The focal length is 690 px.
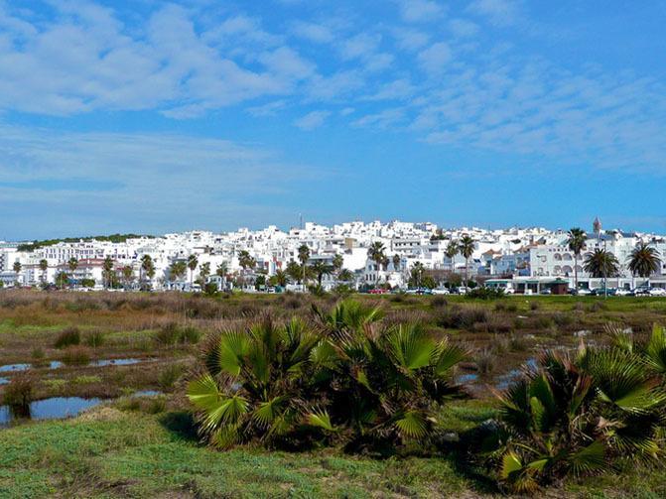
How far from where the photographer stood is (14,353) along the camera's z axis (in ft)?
108

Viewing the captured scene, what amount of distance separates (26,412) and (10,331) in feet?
85.5

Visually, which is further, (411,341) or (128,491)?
(411,341)

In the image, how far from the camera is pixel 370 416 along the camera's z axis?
1207 centimetres

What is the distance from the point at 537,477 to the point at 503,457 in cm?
59

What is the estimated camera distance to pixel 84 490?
1002 centimetres

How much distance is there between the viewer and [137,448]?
12.6 meters

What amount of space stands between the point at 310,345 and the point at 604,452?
5550 mm

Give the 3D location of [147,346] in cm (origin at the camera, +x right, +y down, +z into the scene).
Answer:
(-937, 492, 3502)

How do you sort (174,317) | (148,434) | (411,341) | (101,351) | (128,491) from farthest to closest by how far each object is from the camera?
(174,317) > (101,351) > (148,434) > (411,341) > (128,491)

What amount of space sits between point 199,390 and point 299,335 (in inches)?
85.1

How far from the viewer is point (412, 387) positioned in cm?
1183

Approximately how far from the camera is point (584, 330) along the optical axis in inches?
1626

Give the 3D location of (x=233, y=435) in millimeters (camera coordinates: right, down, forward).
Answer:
(-1790, 3355, 12486)

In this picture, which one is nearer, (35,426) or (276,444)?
(276,444)

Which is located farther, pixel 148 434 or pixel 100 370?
pixel 100 370

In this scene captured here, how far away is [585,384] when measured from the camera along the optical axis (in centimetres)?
988

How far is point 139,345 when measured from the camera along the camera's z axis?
35.2 m

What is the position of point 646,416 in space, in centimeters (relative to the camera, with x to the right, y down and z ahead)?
(480, 255, 1044)

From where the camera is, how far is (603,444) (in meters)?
9.73

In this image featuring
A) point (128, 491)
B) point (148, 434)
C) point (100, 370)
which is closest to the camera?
point (128, 491)

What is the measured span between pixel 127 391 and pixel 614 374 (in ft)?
52.5

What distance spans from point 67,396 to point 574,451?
17018 mm
